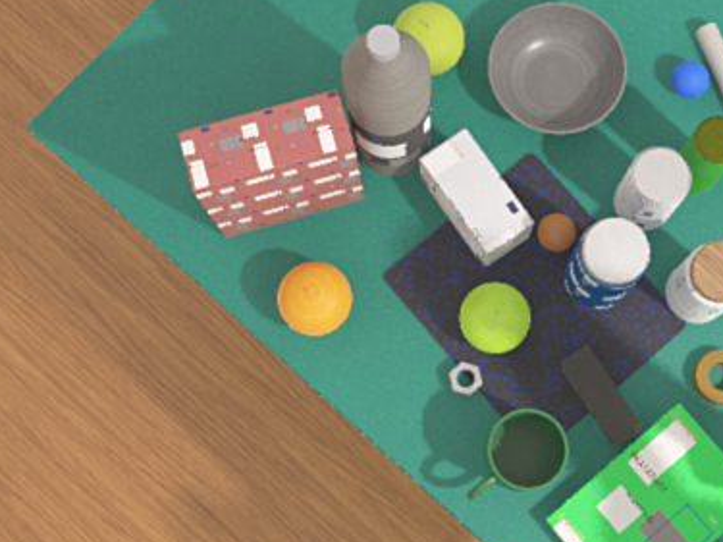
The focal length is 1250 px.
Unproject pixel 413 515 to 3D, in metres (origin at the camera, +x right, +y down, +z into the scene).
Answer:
(0.083, 0.388, 1.995)

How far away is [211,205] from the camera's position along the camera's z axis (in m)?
1.290

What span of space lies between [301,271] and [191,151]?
0.646 feet

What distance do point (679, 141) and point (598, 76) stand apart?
12.1cm

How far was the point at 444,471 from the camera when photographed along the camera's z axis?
136.9 cm

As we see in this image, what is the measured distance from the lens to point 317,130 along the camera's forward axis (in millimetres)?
1230

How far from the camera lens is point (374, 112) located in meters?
1.213

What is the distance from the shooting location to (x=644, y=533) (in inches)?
51.92

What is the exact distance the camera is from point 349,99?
4.026 feet

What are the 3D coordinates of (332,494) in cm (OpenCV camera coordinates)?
(-4.5, 35.5, 200.8)

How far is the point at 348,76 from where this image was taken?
3.950ft

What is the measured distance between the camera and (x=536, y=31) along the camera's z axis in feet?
4.727

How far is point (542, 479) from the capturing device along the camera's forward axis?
135.5cm

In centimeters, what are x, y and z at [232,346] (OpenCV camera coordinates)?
(-21.0, 12.2, 206.1)

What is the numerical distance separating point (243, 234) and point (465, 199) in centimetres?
26.3
